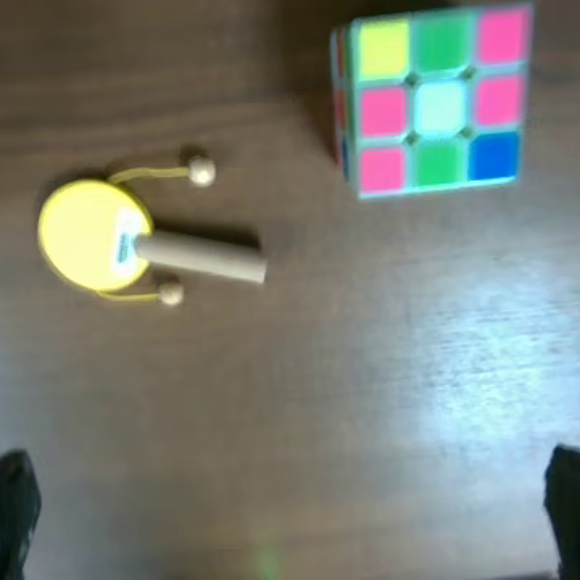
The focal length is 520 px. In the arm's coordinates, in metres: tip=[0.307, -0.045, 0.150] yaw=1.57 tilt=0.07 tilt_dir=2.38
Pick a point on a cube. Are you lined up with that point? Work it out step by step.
Cube: at (429, 66)
Going straight down, the gripper lands at: (264, 232)
Error right in the image ≈ 0.053 m
Error up in the image ≈ 0.072 m
Image right, in the arm's axes = (cos(yaw), sin(yaw)) = (cos(1.57), sin(1.57)) = (0.001, 1.000)
Image up, in the arm's axes = (-sin(yaw), cos(yaw)) = (-1.000, 0.001)
Move = error right × image right + error up × image up = 0.053 × (0.001, 1.000) + 0.072 × (-1.000, 0.001) = (-0.072, 0.053) m
Target = tip + move = (0.307, -0.045) + (-0.072, 0.053) = (0.235, 0.008) m
Distance to move = √((-0.072)² + 0.053²) = 0.089 m
Lined up (within 0.02 m)? 0.089 ≥ 0.02, so no
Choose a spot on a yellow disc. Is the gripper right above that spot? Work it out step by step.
Yellow disc: at (95, 218)
Going straight down, the gripper lands at: (264, 232)
Error right in the image ≈ -0.075 m
Error up in the image ≈ 0.010 m
Image right, in the arm's axes = (cos(yaw), sin(yaw)) = (cos(1.57), sin(1.57)) = (0.001, 1.000)
Image up, in the arm's axes = (-sin(yaw), cos(yaw)) = (-1.000, 0.001)
Move = error right × image right + error up × image up = -0.075 × (0.001, 1.000) + 0.010 × (-1.000, 0.001) = (-0.010, -0.075) m
Target = tip + move = (0.307, -0.045) + (-0.010, -0.075) = (0.297, -0.120) m
Distance to move = √((-0.010)² + (-0.075)²) = 0.076 m
Lined up (within 0.02 m)? 0.076 ≥ 0.02, so no
